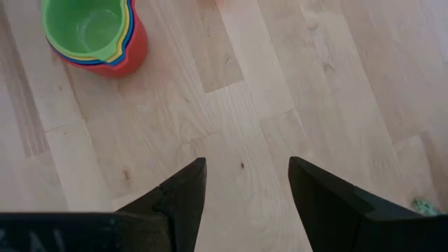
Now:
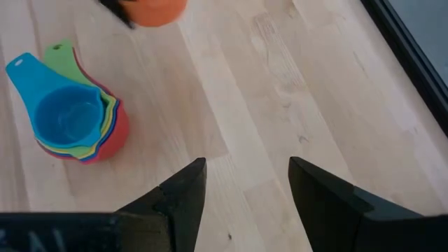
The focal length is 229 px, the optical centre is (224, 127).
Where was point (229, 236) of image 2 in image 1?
[242, 165]
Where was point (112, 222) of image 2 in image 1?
on the gripper
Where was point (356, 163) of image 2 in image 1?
[386, 96]
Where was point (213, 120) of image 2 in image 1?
[228, 43]
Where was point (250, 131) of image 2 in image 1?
[268, 57]
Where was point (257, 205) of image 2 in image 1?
[272, 135]
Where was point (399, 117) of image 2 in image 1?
out of view
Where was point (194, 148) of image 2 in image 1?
[207, 74]
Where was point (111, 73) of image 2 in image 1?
out of view
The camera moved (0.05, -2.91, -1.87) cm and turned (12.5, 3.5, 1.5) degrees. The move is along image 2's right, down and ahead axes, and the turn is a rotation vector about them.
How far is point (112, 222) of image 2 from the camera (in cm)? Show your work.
In image 1: it moves with the camera, so can't triangulate
Estimated depth: about 3.6 cm
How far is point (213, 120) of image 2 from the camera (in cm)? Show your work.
In image 1: (228, 43)
Lens distortion: small
Corrected for the turn = (228, 43) rotated by (-12.5, -3.5, -1.5) degrees = (213, 96)
Shift in y = 96 - 120 = -24 px
Pixels from centre = 96 - 127 = -31 px
Depth = (focal length * move down - pixels from centre * move ahead) / shift = (229 * (-2.91) - (-31) * (-1.87)) / (-24) = (-666.39 - 57.97) / (-24) = -724.36 / (-24) = 30.2 cm
